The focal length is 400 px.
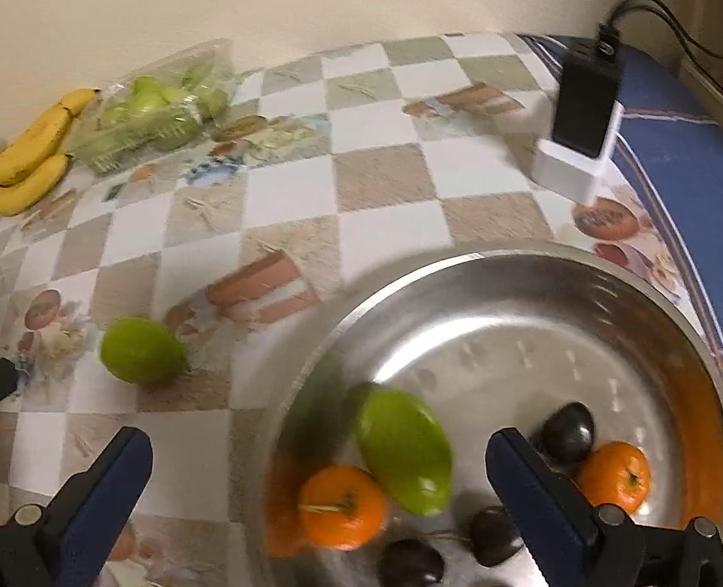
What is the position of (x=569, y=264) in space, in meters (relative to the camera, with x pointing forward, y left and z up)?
(0.178, -0.104, 0.015)

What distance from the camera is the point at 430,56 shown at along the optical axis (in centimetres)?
33.8

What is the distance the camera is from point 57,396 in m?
0.21

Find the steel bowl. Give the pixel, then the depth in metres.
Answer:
(640, 288), 0.162 metres

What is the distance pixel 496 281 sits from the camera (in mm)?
189

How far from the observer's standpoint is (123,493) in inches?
2.99

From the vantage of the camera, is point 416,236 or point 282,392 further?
point 416,236

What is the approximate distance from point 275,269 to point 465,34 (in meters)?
0.34

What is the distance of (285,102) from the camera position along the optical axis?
336 millimetres

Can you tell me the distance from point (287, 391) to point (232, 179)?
0.631 ft

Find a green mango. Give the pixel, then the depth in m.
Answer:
[141, 350], 0.188 m

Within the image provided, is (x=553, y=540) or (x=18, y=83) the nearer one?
(x=553, y=540)

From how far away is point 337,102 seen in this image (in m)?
0.32

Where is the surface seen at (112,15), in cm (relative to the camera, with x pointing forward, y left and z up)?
(29.3, 26.2, 32.1)

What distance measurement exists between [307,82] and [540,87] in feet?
0.73

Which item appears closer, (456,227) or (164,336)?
(164,336)

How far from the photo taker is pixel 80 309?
249 millimetres

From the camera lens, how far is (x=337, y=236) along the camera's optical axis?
242mm

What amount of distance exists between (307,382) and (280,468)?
0.130ft
